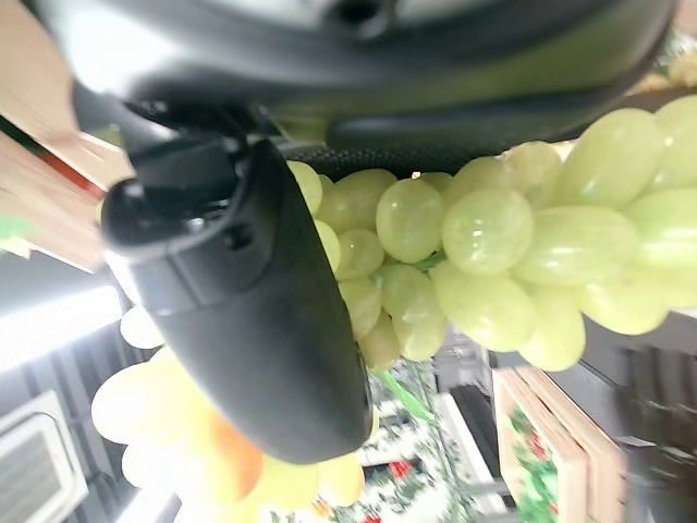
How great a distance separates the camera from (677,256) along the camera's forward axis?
0.266 ft

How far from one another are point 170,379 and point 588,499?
0.937 m

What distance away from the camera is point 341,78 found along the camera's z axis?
4.4 centimetres

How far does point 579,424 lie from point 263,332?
3.154 ft

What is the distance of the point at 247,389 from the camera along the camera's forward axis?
6.0 cm

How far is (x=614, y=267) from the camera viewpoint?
0.271ft

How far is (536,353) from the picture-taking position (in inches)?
3.66

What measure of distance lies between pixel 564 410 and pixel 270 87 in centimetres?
101.6

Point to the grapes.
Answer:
(479, 245)

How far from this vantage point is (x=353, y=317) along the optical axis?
0.092 metres

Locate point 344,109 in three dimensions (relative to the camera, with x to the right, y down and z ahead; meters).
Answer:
(-0.001, -0.025, 0.050)

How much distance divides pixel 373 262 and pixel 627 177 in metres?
0.069

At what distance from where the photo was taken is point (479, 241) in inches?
3.09

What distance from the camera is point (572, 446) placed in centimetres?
70.8

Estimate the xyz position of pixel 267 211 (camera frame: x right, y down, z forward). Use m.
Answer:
(-0.013, -0.009, 0.053)

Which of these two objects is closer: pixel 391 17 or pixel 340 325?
pixel 391 17

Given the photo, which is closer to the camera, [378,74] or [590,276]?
[378,74]

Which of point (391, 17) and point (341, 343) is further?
point (341, 343)
